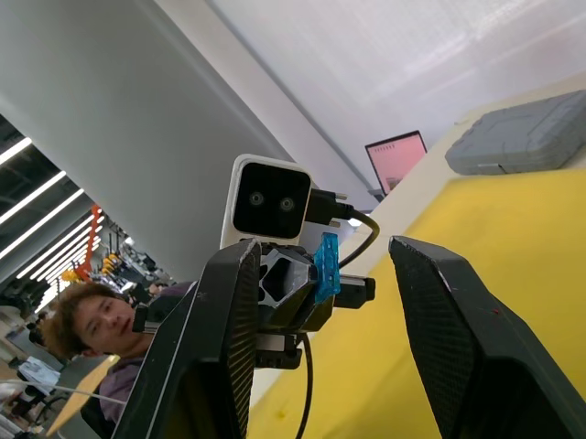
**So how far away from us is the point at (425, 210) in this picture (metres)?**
around 0.570 metres

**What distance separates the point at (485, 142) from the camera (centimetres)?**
around 55.6 centimetres

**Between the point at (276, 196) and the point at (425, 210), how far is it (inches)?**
around 16.7 inches

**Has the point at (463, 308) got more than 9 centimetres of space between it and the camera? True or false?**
false

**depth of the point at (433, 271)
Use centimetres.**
around 7.5 centimetres

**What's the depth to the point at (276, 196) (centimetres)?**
around 20.4 centimetres

